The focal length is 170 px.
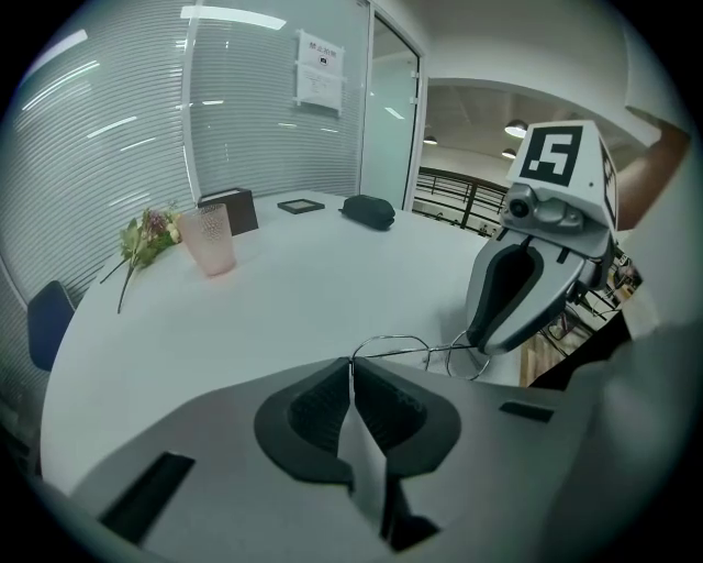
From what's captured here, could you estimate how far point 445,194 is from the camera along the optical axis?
6.958 feet

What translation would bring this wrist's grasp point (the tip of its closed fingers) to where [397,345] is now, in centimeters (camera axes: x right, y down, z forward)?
(3.6, 1.1, 4.0)

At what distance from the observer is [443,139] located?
2996mm

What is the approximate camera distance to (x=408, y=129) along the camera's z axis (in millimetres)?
1441

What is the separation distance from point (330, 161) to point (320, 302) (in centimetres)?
111.4

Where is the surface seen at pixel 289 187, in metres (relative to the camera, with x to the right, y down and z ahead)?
(-0.353, -0.524, 0.844)

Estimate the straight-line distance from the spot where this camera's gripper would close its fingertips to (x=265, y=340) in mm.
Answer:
100

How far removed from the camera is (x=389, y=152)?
4.563 feet

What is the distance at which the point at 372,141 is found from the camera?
3.694 ft

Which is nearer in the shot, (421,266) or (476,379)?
(476,379)

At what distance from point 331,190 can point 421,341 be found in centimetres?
117.0

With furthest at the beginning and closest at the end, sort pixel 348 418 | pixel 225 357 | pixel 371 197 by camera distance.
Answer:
1. pixel 371 197
2. pixel 225 357
3. pixel 348 418

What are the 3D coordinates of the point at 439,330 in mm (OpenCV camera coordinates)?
(97, 56, 164)

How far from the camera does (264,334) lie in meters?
0.15

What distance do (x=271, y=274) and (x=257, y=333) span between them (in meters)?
0.10

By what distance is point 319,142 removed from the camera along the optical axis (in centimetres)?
82.8

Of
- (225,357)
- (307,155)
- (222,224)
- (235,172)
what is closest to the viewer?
(225,357)

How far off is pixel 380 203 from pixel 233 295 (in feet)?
1.13

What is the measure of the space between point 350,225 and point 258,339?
33.4 cm

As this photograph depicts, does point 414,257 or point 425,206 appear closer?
point 414,257

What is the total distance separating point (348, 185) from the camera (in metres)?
1.17

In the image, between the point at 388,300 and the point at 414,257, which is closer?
the point at 388,300

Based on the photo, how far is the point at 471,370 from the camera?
0.411 ft

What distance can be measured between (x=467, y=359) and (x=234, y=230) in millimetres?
487

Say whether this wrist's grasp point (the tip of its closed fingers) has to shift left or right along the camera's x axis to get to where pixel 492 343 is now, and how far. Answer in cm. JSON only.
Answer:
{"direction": "right", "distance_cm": 9.7}

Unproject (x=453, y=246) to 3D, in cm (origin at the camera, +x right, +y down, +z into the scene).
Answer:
(23.4, -7.5, 34.5)

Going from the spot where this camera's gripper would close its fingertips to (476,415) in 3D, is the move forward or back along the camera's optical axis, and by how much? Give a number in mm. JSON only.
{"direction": "back", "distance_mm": 70}
